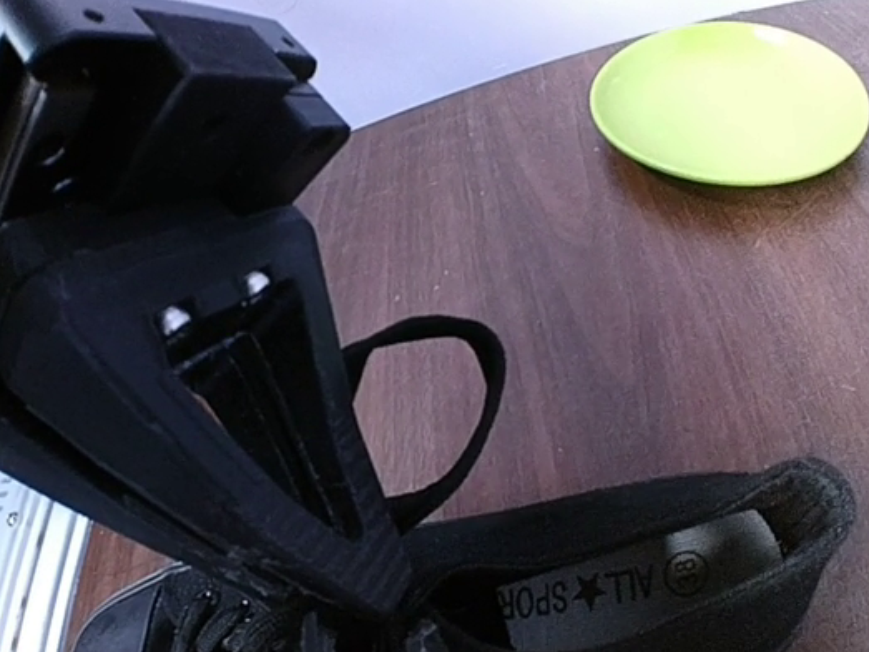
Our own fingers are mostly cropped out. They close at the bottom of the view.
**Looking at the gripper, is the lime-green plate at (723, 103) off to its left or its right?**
It's right for the lime-green plate at (723, 103).

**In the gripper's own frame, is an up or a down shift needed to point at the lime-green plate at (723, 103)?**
Move the gripper up.

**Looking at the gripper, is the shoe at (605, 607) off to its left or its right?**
It's right for the shoe at (605, 607).

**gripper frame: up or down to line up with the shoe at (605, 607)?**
Go down.

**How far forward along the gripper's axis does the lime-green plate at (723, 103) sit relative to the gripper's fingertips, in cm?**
That'd be 20.4 centimeters.

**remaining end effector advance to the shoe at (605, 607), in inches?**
It's 1.2 inches.

